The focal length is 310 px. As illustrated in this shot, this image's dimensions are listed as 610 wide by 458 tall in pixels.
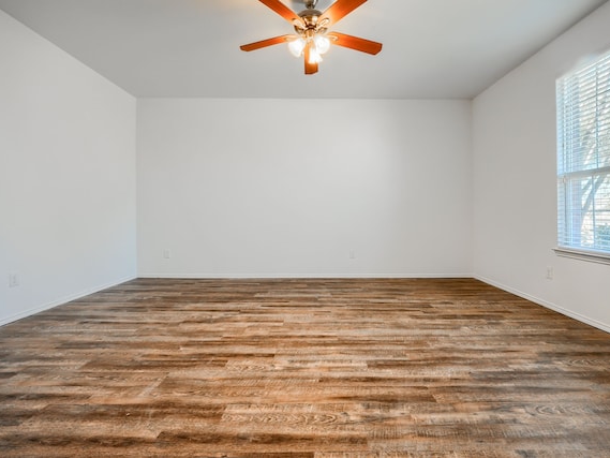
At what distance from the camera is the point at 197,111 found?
4709 mm

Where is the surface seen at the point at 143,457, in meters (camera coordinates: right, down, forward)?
(-0.63, 0.89, 1.23)

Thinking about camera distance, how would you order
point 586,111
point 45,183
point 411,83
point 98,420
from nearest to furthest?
point 98,420, point 586,111, point 45,183, point 411,83

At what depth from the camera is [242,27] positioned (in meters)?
2.82

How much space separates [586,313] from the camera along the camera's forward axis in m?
2.61

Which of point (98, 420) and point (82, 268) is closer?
point (98, 420)

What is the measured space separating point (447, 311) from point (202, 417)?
240cm

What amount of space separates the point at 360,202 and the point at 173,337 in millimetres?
3168

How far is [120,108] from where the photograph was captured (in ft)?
14.4

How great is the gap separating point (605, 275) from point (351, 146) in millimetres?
3253

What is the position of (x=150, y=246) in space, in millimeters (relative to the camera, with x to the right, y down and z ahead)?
(-2311, 257, 4777)

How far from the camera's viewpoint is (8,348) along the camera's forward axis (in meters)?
2.27

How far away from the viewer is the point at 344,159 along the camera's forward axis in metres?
4.69

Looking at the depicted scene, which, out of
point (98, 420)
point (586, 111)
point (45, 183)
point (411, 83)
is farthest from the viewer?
point (411, 83)

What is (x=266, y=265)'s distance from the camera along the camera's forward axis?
4.75 m

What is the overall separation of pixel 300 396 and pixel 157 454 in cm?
67

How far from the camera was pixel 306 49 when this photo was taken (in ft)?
8.50

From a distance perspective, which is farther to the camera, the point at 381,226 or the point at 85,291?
the point at 381,226

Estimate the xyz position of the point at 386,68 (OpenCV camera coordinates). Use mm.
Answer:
(947, -1861, 3585)

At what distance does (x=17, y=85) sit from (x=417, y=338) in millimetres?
4061

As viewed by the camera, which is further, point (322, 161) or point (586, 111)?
point (322, 161)

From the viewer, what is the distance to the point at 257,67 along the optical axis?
11.8 feet

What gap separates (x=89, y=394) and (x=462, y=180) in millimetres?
4851
